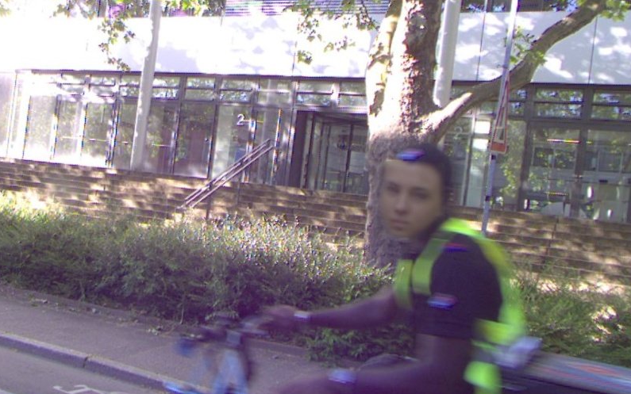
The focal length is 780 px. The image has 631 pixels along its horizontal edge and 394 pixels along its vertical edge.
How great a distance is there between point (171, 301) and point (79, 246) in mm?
1935

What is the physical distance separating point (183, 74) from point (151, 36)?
4120mm

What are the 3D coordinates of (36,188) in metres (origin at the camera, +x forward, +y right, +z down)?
(19.15, -7.13, -0.23)

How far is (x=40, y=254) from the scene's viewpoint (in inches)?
403

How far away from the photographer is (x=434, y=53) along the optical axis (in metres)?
9.13

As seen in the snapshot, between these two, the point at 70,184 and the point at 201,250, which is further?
the point at 70,184

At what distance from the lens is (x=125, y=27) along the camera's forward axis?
12.7 m

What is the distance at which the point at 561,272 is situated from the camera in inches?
88.6

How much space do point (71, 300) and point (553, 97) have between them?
18.9 meters

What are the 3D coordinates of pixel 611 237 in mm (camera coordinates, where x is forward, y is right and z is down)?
(15713, 5236, 713)

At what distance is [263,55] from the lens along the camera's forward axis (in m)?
23.2

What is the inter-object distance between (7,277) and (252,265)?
3624mm

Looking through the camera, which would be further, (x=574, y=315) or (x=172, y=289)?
(x=172, y=289)

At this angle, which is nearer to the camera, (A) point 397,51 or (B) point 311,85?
(A) point 397,51

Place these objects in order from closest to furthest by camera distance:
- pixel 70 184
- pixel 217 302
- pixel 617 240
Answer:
pixel 217 302 < pixel 617 240 < pixel 70 184

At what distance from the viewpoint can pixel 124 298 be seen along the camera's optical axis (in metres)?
9.55

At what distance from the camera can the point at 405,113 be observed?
9029 mm

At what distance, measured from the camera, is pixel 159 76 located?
24603 mm

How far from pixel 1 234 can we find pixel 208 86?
1859cm

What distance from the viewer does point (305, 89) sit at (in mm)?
27953

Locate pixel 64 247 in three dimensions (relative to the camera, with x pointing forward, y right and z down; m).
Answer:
(10.23, -3.39, 0.67)

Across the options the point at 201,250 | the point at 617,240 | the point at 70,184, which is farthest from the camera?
the point at 70,184

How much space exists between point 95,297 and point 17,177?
11.6 meters
